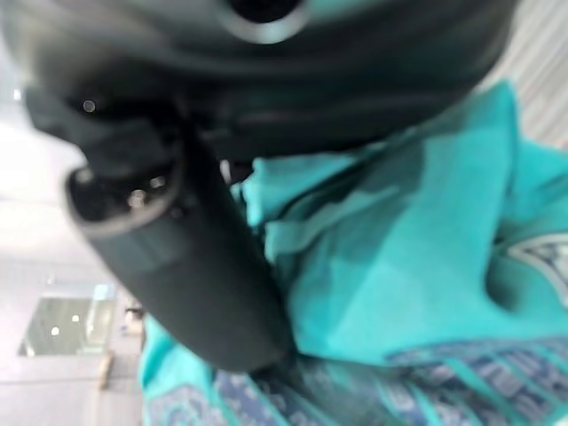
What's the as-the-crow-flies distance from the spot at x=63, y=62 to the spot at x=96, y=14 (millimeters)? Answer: My estimate is 12 mm.
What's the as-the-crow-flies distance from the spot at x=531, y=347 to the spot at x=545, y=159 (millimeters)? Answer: My estimate is 60 mm.
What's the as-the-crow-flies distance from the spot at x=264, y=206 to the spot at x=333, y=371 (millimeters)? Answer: My estimate is 61 mm.
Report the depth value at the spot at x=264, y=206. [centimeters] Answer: About 10.3 cm from the camera.
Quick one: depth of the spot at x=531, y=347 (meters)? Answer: Approximately 0.072 m.
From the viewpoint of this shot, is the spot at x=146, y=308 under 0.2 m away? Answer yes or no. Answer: yes
